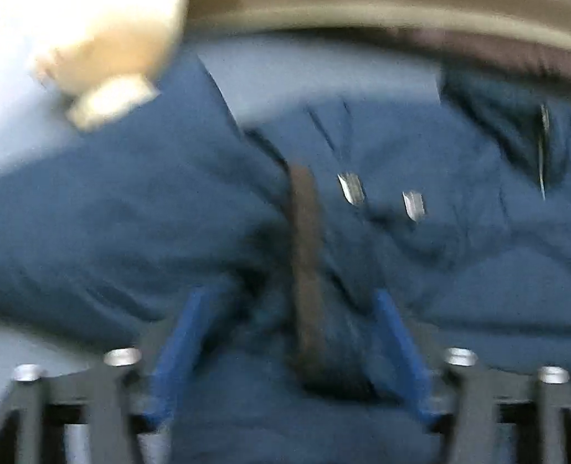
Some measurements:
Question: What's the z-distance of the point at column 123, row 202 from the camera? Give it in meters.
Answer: The camera is 0.159 meters from the point at column 123, row 202.

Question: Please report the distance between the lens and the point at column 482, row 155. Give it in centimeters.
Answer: 24.0 centimeters or so.

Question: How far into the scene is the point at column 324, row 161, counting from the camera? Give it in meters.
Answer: Approximately 0.224 meters.

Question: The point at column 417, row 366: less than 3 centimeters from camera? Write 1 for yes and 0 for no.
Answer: 0

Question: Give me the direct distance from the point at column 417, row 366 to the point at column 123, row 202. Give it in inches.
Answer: 5.9 inches

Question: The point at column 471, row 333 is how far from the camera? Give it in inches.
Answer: Somewhere near 6.2 inches.

